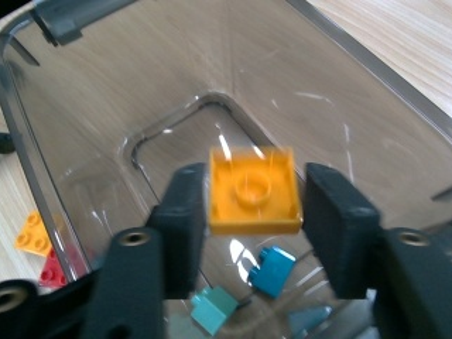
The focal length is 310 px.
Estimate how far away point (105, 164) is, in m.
0.283
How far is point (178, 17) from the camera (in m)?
0.241
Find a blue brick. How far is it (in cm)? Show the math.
Position in the image: (269, 277)
Edges: (260, 290), (282, 250)
Size in the image = √((282 - 260)² + (290 - 250)²) = 46 px
Actual size ≈ 3.3 cm
Depth = focal length · actual size / size in the image = 310 · 3.3 / 46 = 22.2 cm
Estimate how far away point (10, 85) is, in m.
0.161
